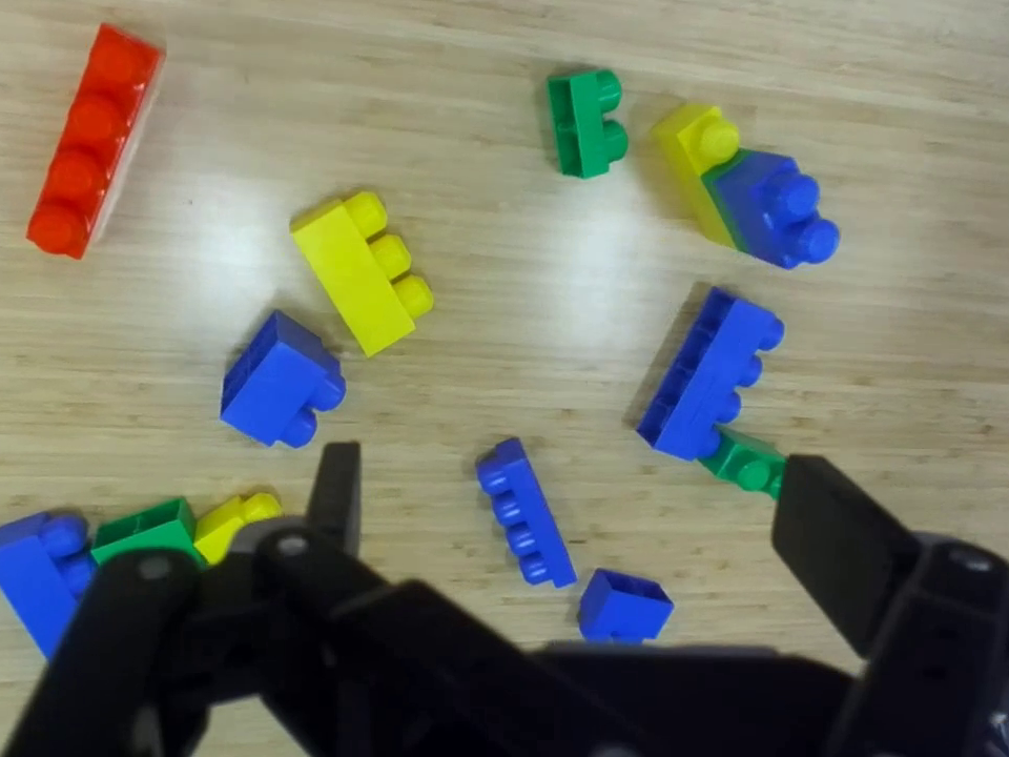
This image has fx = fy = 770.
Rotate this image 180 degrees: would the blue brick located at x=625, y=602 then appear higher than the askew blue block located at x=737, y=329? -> yes
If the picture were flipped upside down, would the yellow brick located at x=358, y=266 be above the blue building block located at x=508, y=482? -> no
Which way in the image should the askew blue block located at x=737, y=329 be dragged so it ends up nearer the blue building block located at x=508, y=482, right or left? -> left
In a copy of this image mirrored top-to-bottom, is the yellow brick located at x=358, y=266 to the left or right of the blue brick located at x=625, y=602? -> left
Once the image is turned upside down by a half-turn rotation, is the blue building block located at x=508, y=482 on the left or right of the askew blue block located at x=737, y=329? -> right
